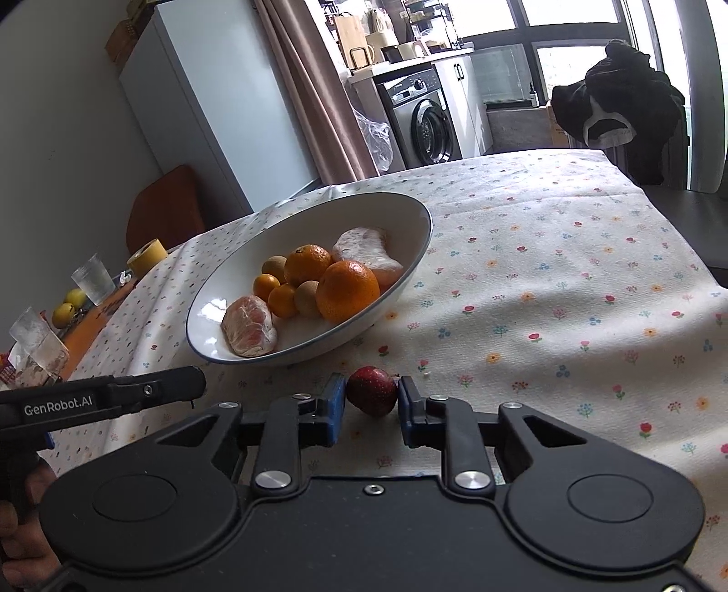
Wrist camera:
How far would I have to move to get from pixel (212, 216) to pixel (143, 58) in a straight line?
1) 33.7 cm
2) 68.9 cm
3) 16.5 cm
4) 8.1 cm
2
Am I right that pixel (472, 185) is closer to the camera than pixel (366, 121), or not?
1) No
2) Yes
2
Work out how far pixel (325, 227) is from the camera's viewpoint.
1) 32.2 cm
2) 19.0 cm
1
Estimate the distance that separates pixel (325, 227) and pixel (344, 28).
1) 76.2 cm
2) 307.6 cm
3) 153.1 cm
3
